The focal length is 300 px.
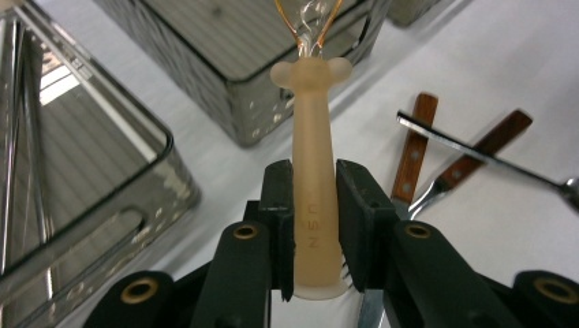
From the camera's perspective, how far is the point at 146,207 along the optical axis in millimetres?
149

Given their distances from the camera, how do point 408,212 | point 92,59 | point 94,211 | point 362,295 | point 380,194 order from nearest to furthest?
point 380,194
point 94,211
point 362,295
point 408,212
point 92,59

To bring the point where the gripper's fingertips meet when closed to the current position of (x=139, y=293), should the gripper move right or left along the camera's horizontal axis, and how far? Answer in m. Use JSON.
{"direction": "left", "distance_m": 0.040}

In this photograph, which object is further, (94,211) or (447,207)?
(447,207)

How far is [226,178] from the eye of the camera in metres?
0.208

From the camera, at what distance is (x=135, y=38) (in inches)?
9.62

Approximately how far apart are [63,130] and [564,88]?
0.411 metres

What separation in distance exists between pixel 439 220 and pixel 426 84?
119mm

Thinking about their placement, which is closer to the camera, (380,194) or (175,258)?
(380,194)

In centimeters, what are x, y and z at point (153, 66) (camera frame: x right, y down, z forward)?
(-11.2, -8.1, 24.5)

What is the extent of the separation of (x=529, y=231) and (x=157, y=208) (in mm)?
241

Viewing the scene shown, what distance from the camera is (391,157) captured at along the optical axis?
0.221m

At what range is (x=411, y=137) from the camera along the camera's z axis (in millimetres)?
218

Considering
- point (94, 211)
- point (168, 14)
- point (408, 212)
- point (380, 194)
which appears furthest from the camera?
point (168, 14)

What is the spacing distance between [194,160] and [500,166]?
0.722ft

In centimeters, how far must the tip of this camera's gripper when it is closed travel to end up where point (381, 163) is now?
12.2

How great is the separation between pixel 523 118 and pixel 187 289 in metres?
0.269

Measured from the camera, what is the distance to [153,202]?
151mm

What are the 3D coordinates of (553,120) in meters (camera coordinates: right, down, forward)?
(0.219, -0.035, 0.242)

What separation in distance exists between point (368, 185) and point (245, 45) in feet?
0.703

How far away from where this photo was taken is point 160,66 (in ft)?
0.787

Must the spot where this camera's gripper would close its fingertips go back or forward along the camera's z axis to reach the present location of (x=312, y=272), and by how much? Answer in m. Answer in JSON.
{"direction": "back", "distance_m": 0.030}

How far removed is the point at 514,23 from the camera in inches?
11.33

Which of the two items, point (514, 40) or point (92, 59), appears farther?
point (514, 40)

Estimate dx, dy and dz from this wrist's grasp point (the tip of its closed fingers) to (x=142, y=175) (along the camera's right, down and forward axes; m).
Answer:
(-0.074, -0.001, 0.015)

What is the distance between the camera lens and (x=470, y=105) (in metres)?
0.244

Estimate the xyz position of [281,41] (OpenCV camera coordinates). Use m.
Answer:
(-0.005, -0.108, 0.262)
